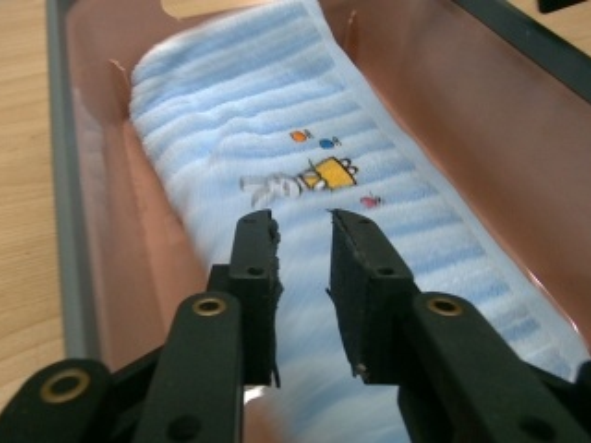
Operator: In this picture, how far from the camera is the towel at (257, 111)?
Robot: 23.4 centimeters
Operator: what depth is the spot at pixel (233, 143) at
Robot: 20.9 centimeters
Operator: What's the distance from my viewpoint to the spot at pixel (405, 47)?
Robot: 24.4 centimeters
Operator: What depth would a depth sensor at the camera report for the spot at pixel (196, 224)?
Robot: 18.7 centimeters
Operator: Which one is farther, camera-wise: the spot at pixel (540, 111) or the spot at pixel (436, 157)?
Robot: the spot at pixel (436, 157)
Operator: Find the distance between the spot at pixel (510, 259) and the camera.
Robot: 19.6 centimeters
